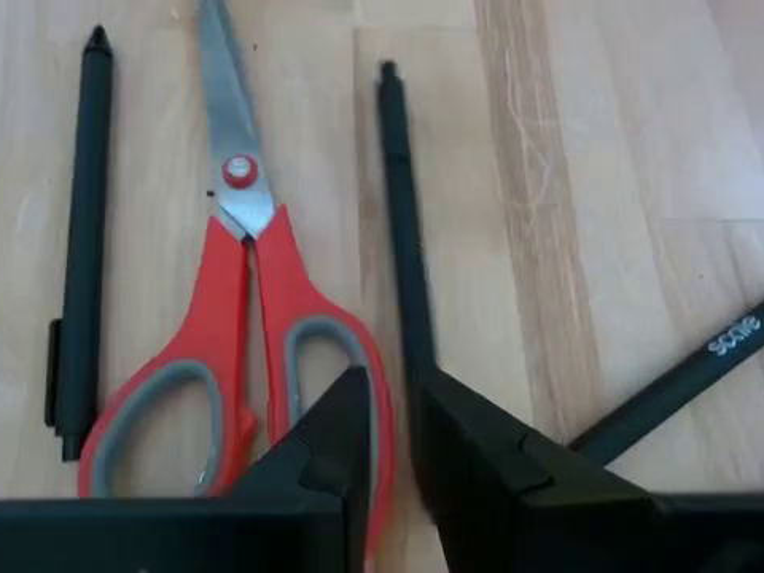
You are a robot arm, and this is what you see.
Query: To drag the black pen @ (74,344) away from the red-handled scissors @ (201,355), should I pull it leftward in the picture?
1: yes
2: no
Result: 1
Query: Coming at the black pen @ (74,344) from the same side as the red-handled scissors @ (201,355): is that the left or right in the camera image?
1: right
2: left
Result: 1
